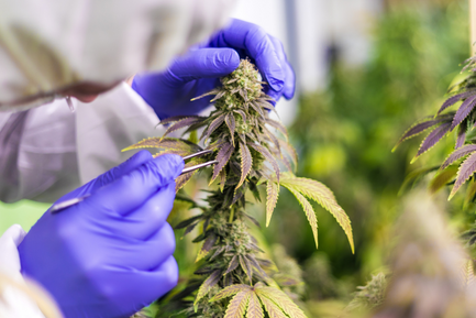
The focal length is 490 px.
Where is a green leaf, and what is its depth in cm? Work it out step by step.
Position in the image: (320, 198)
Endpoints: (285, 172), (354, 244)
Size in the image = √((354 − 285)² + (244 − 172)²) = 100 px
Physical size ≈ 6.5 cm
Distance = focal length × physical size / size in the image = 490 × 6.5 / 100 = 31.9 cm
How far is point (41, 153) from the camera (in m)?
0.438
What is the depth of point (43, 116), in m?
0.445
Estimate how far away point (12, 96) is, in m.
0.267
